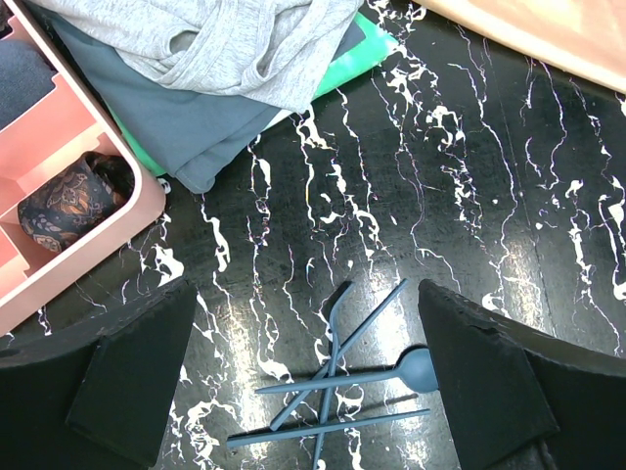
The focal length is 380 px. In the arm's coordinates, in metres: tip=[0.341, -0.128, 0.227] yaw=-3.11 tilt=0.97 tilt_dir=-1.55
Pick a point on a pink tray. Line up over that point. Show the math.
Pink tray: pixel (66, 124)
Where the gripper would land: (306, 282)
Gap right in the picture ≈ -0.220 m
Gap up in the picture ≈ 0.138 m
Picture right, in the arm's axes = (cos(yaw), sin(yaw)) = (cos(-3.11), sin(-3.11)) = (-1.000, -0.032)
Picture up, in the arm's axes = (-sin(yaw), cos(yaw)) = (0.032, -1.000)
Move = gap right × picture right + gap up × picture up = -0.220 × (-1.000, -0.032) + 0.138 × (0.032, -1.000) = (0.224, -0.131) m
Goal = tip + move = (0.341, -0.128) + (0.224, -0.131) = (0.565, -0.259) m
Distance to move = √(0.224² + (-0.131)²) = 0.259 m
Lined up before moving (within 0.02 m)? 0.259 ≥ 0.02, so no
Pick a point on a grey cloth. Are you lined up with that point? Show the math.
Grey cloth: pixel (266, 51)
Where the gripper would land: (306, 282)
Gap right in the picture ≈ -0.038 m
Gap up in the picture ≈ 0.196 m
Picture right, in the arm's axes = (cos(yaw), sin(yaw)) = (cos(-3.11), sin(-3.11)) = (-1.000, -0.032)
Picture up, in the arm's axes = (-sin(yaw), cos(yaw)) = (0.032, -1.000)
Move = gap right × picture right + gap up × picture up = -0.038 × (-1.000, -0.032) + 0.196 × (0.032, -1.000) = (0.044, -0.195) m
Goal = tip + move = (0.341, -0.128) + (0.044, -0.195) = (0.385, -0.323) m
Distance to move = √(0.044² + (-0.195)²) = 0.200 m
Lined up (within 0.02 m)? 0.200 ≥ 0.02, so no
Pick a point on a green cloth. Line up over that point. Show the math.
Green cloth: pixel (379, 44)
Where the gripper would land: (306, 282)
Gap right in the picture ≈ 0.063 m
Gap up in the picture ≈ 0.219 m
Picture right, in the arm's axes = (cos(yaw), sin(yaw)) = (cos(-3.11), sin(-3.11)) = (-1.000, -0.032)
Picture up, in the arm's axes = (-sin(yaw), cos(yaw)) = (0.032, -1.000)
Move = gap right × picture right + gap up × picture up = 0.063 × (-1.000, -0.032) + 0.219 × (0.032, -1.000) = (-0.056, -0.221) m
Goal = tip + move = (0.341, -0.128) + (-0.056, -0.221) = (0.285, -0.349) m
Distance to move = √((-0.056)² + (-0.221)²) = 0.228 m
Lined up before moving (within 0.02 m)? 0.228 ≥ 0.02, so no
